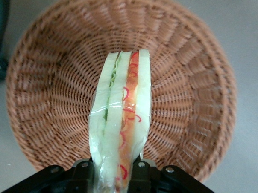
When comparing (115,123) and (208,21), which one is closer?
(115,123)

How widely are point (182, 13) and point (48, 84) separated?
209mm

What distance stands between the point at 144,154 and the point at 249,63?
20.1 centimetres

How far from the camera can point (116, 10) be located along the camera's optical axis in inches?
7.87

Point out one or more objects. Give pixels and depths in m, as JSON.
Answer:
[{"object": "sandwich", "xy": [121, 121], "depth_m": 0.131}]

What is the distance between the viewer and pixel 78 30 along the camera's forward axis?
0.727 ft

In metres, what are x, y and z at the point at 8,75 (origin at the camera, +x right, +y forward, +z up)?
(-0.157, 0.217, 0.027)

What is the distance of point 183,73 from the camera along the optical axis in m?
0.227

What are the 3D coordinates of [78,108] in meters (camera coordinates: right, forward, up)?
(-0.079, 0.257, -0.018)

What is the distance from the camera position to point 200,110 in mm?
223

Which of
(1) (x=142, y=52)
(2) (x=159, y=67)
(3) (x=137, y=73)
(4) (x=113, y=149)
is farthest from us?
(2) (x=159, y=67)

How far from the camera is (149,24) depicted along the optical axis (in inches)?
8.06

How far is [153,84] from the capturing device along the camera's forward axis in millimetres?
231

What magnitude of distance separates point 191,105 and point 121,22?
14.7 centimetres

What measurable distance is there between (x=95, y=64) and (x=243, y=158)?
27.1 cm

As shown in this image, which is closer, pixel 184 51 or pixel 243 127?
pixel 184 51

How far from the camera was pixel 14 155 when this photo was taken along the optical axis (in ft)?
1.008

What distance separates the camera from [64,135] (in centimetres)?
27.2
